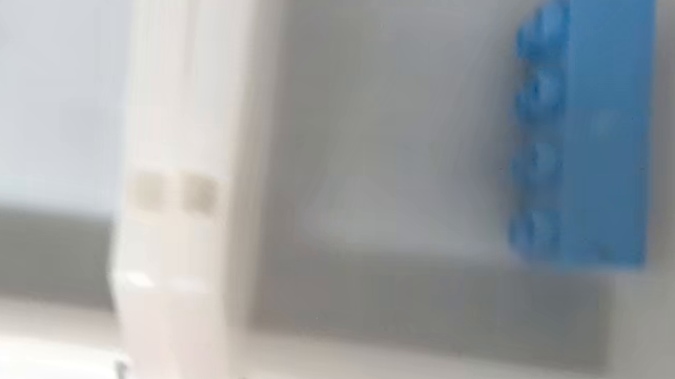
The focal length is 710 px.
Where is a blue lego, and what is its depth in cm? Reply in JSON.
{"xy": [586, 39], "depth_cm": 16.5}
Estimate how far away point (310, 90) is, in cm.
20.2
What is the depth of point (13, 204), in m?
0.211
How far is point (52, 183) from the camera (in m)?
0.210
